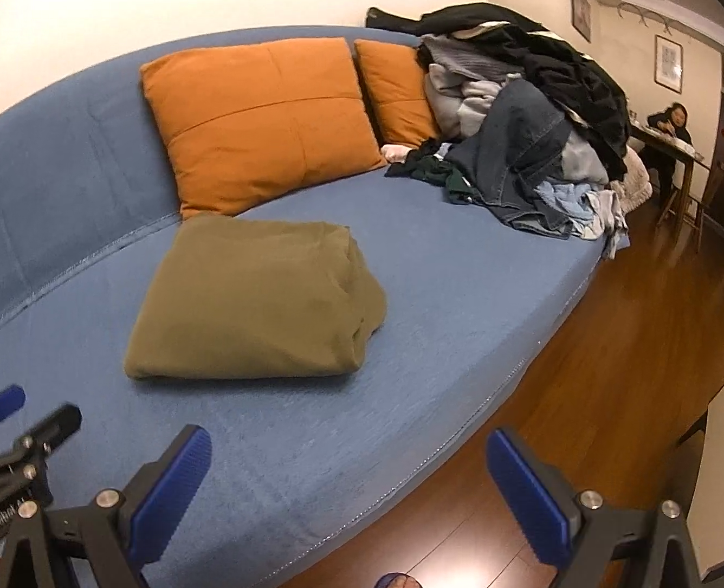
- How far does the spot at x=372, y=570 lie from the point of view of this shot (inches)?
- Looks like 18.5 in.
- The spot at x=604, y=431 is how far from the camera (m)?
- It's roughly 0.678 m from the lens.
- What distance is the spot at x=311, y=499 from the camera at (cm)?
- It's 23.0 cm away.
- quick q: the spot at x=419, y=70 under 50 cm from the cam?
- no
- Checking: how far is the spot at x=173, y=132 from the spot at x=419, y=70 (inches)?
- 27.8 in
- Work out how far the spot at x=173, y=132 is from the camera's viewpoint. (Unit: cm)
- Approximately 50.4 cm.
